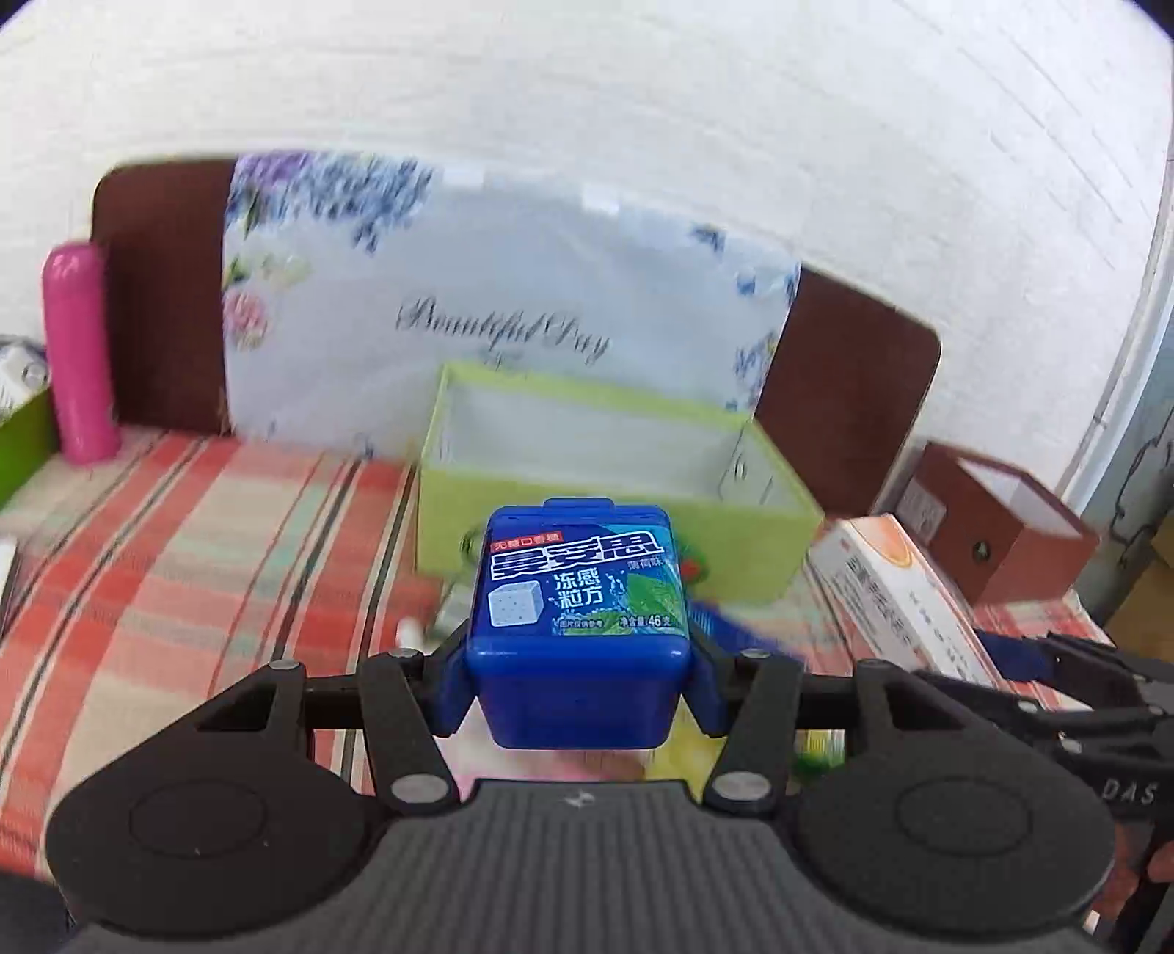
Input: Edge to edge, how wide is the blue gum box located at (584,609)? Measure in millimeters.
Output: It's about 48 mm across.
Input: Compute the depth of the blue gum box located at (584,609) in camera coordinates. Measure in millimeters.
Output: 119 mm.
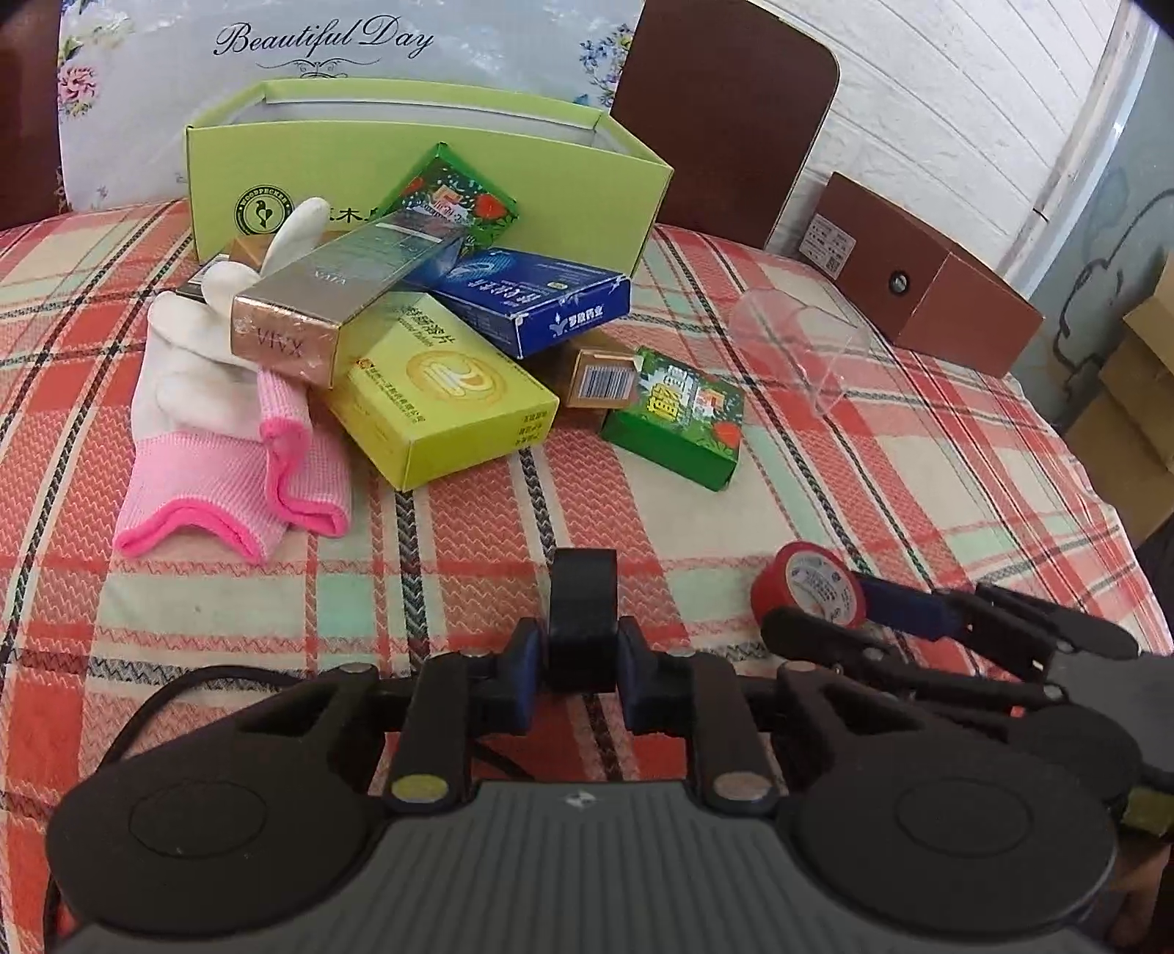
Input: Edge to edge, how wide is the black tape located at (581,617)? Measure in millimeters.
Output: It's about 19 mm across.
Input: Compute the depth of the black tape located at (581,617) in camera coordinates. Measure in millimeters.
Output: 142 mm.
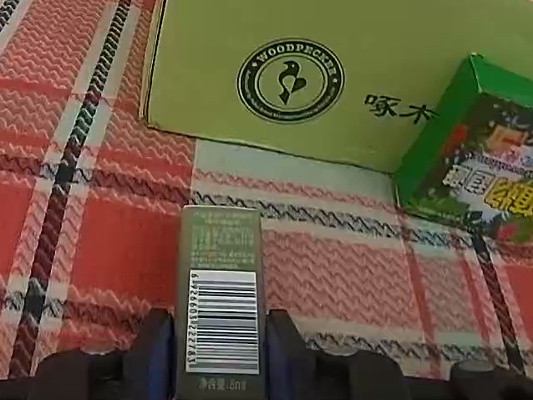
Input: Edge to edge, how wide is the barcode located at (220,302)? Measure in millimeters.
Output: It's about 16 mm across.
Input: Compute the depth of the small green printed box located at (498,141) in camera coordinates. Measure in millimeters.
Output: 198 mm.
